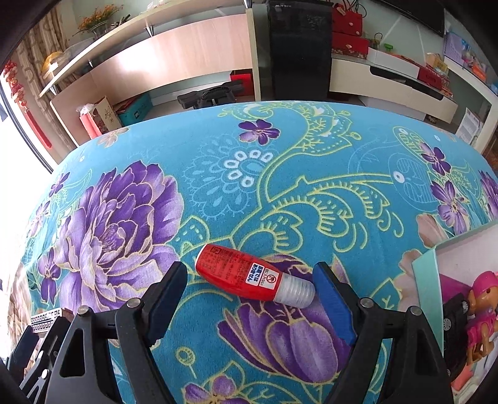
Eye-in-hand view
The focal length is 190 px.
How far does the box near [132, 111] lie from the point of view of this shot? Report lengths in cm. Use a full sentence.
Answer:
The distance between the lens and the box near [132, 111] is 105.4 centimeters.
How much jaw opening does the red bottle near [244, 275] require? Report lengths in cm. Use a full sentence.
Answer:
From the image, the width of the red bottle near [244, 275] is estimated at 2.5 centimeters.
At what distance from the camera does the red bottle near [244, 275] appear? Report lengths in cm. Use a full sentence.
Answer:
The depth of the red bottle near [244, 275] is 10.8 centimeters.
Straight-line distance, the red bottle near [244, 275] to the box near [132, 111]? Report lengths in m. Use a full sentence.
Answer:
The 3D distance between the red bottle near [244, 275] and the box near [132, 111] comes to 1.487 meters.
